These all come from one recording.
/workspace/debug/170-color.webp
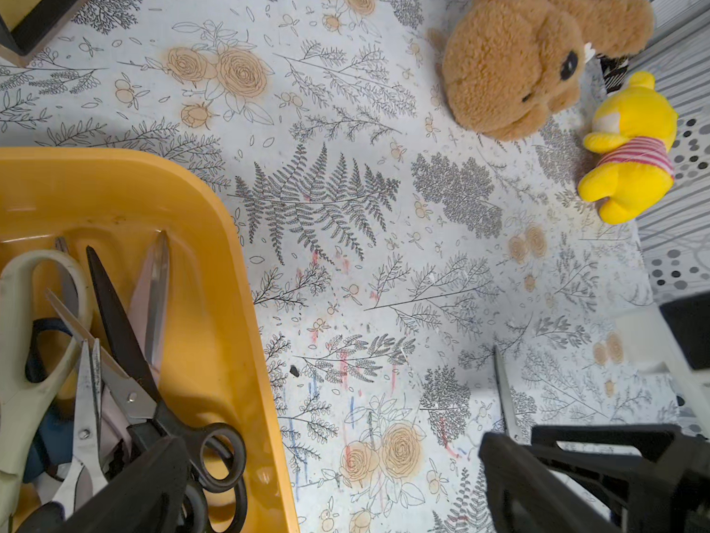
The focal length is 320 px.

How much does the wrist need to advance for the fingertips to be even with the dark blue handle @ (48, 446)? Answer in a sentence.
The along-axis distance from the fingertips to the dark blue handle @ (48, 446) works out to 40 mm.
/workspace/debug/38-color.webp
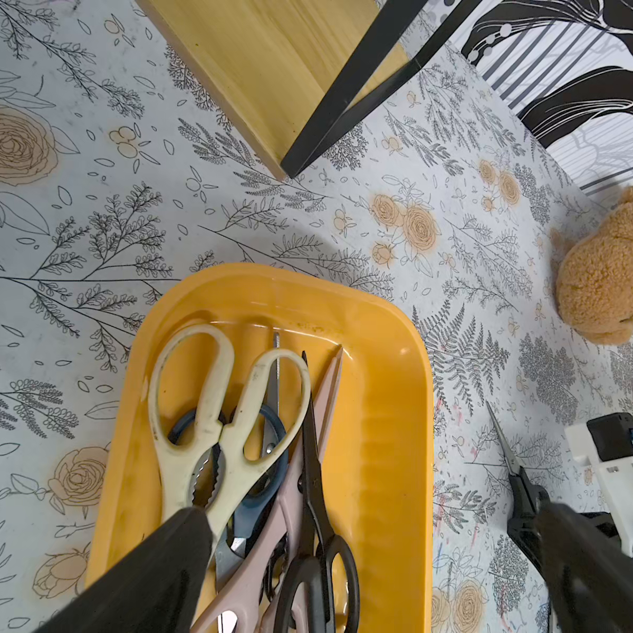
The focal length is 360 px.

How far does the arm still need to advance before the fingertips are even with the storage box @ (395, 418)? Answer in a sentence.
Depth-wise, along the approach, the storage box @ (395, 418) lies in front of the fingers by 124 mm.
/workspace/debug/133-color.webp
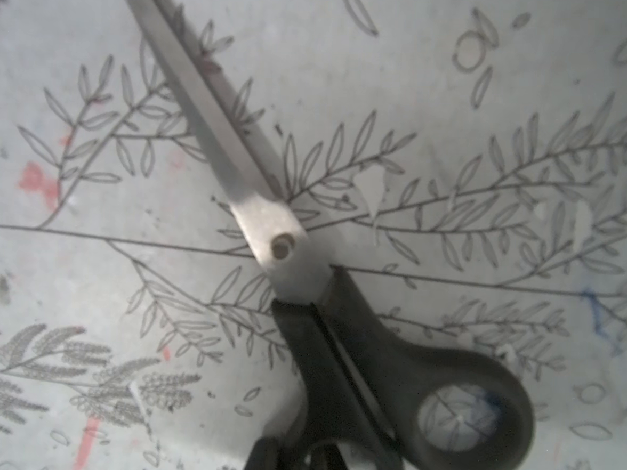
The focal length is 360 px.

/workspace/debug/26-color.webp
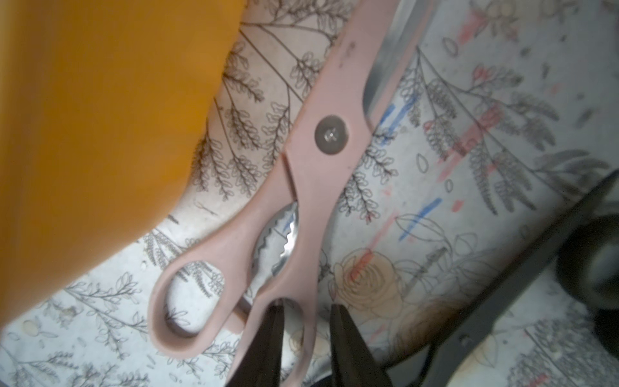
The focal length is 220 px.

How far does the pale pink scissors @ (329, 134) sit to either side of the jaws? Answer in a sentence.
I need to move sideways to line up with the pale pink scissors @ (329, 134), and the move is 7 mm to the right.
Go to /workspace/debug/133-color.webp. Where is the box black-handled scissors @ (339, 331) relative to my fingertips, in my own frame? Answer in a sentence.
For the tool tip to get to the box black-handled scissors @ (339, 331), move it 10 mm to the right, 38 mm up and 1 mm forward.
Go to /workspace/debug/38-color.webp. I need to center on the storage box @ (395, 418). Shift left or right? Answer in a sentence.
Relative to my fingers, the storage box @ (395, 418) is on my right.
